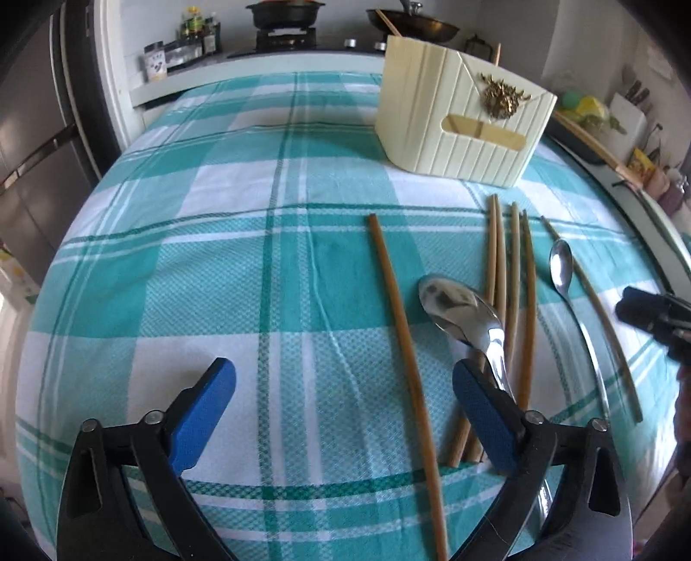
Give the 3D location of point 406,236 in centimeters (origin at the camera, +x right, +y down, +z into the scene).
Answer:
(4.3, -3.4, 17.7)

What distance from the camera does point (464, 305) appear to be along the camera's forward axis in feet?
0.441

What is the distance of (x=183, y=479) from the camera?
0.081 meters

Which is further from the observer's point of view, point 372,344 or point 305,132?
point 305,132

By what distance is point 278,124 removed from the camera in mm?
276

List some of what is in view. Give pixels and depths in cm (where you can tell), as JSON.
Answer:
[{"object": "jar", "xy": [154, 68]}, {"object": "cream utensil holder", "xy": [462, 121], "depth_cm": 17.9}, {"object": "table", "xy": [194, 225], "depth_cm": 16.9}, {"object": "yellow packet", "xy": [638, 161]}]

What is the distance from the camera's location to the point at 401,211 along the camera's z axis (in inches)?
7.56

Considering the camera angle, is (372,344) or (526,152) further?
(526,152)

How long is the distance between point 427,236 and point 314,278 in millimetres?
87

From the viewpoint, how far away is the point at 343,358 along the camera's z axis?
125 millimetres

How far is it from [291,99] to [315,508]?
1.549ft

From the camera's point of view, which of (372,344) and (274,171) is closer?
(372,344)

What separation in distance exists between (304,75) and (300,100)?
20.9 centimetres

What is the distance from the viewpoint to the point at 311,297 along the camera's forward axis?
0.143 m

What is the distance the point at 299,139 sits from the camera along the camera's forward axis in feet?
0.826

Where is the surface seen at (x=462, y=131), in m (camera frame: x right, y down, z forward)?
(0.104, -0.134, 0.187)

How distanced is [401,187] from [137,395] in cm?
23.8

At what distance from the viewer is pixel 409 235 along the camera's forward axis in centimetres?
17.8
